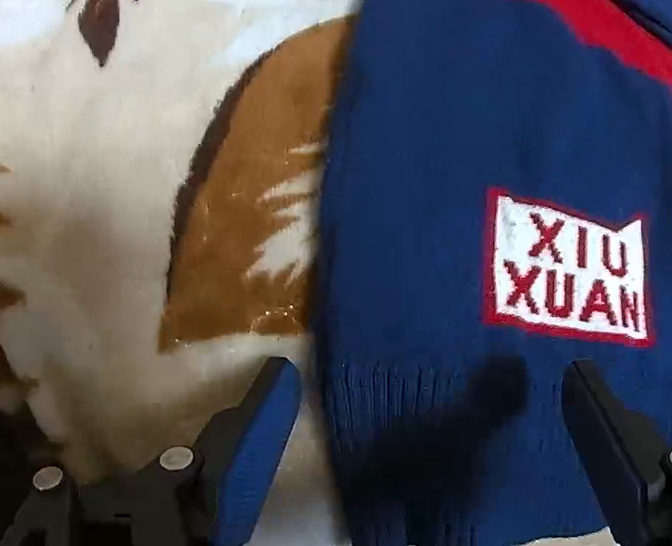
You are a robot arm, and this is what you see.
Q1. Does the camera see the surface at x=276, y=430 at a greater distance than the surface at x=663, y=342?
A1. No

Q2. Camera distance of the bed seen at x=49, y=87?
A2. 115 millimetres

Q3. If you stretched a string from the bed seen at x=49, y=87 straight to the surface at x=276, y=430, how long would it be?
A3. 117 millimetres

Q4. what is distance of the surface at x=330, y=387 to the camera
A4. 111 millimetres

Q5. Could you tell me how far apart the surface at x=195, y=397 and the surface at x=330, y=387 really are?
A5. 32 millimetres

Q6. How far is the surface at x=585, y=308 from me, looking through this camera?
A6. 130 millimetres

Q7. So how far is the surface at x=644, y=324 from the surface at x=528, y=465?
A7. 67 millimetres

